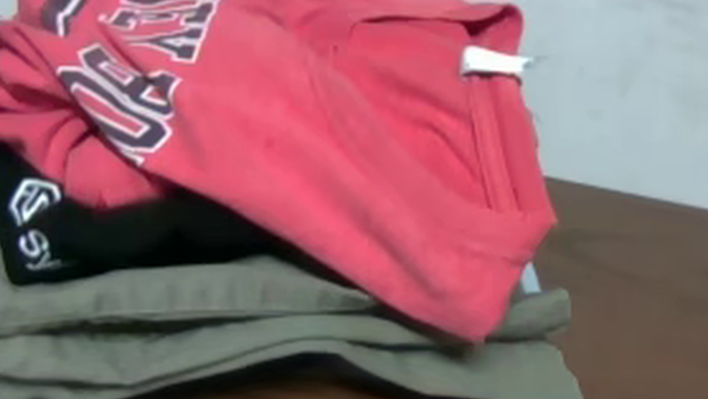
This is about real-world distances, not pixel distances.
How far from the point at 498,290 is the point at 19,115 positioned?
0.195m

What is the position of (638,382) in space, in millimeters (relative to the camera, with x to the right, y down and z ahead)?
(144, 92, 396)

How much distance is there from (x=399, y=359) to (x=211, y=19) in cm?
15.8

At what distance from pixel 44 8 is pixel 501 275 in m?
0.206

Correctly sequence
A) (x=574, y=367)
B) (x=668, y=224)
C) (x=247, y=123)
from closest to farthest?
(x=247, y=123), (x=574, y=367), (x=668, y=224)

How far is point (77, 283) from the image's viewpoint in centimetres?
32.8

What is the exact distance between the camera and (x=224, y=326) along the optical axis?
1.075 ft

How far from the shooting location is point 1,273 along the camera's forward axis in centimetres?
33.0

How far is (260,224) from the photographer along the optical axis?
0.329 m

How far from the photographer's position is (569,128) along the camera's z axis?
0.583m

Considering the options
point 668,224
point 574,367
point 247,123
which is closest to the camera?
point 247,123

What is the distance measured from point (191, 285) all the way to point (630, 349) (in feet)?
0.766

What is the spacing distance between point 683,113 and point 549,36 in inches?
4.34

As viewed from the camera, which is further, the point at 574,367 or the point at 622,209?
the point at 622,209

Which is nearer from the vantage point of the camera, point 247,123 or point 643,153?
point 247,123

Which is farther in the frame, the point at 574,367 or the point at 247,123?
the point at 574,367

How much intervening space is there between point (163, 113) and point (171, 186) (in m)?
0.027

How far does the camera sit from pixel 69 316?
0.319 m

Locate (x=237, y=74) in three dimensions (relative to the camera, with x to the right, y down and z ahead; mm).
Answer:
(-43, -47, 334)

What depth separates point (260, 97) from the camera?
0.329 meters

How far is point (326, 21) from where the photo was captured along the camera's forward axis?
396 millimetres

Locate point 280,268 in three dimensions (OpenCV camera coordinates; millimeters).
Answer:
(-27, 27, 330)

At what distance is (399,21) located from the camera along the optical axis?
407 mm
